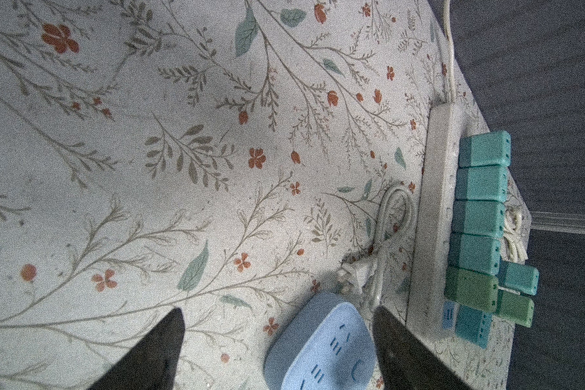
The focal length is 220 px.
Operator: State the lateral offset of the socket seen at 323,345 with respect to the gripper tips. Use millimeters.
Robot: Right 40 millimetres.
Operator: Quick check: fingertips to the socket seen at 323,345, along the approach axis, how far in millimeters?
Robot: 50 millimetres.
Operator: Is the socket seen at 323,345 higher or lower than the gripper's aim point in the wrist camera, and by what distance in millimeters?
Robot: Down 100 millimetres.
